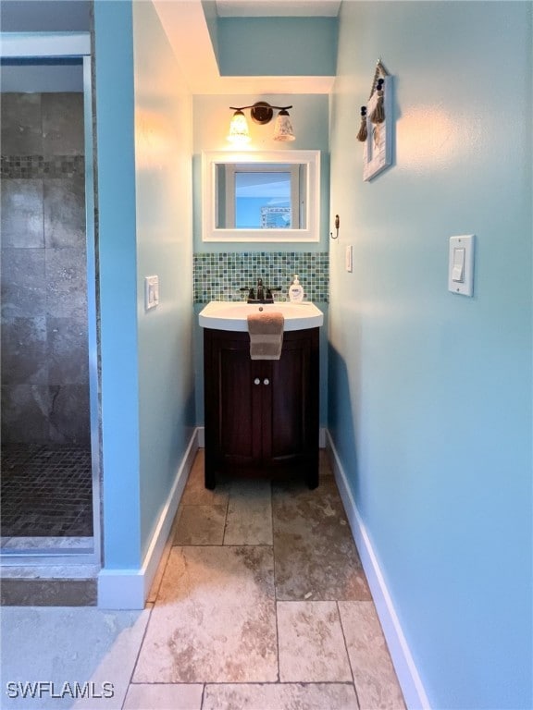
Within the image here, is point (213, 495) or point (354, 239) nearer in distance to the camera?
point (354, 239)

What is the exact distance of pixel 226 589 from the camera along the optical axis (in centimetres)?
171

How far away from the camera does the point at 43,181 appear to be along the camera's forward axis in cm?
278

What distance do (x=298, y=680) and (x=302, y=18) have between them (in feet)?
9.51

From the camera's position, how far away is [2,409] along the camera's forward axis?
2908mm

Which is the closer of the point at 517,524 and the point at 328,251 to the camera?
the point at 517,524

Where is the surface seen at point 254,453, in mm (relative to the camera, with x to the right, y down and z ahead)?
(-63, 496, 2369)

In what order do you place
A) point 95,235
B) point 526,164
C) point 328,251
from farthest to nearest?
point 328,251 → point 95,235 → point 526,164

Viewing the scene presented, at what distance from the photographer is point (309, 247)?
2.84 meters

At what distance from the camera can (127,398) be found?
158 centimetres

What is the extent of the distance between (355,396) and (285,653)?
1.01 m

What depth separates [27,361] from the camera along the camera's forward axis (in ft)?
9.48

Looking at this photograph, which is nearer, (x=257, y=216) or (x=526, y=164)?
(x=526, y=164)

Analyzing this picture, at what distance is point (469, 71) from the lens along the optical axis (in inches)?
34.2

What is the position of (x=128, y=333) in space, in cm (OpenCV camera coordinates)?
(-46, -7, 155)

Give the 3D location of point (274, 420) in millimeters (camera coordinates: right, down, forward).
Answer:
(39, 326, 2350)

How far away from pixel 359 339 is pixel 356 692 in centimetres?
119

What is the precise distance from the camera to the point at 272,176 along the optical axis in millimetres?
2770

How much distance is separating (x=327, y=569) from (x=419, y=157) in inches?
58.0

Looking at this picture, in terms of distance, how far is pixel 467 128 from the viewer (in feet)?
2.90

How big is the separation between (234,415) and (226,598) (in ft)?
2.91

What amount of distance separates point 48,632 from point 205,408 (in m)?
1.13

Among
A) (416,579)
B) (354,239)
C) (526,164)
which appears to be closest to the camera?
(526,164)
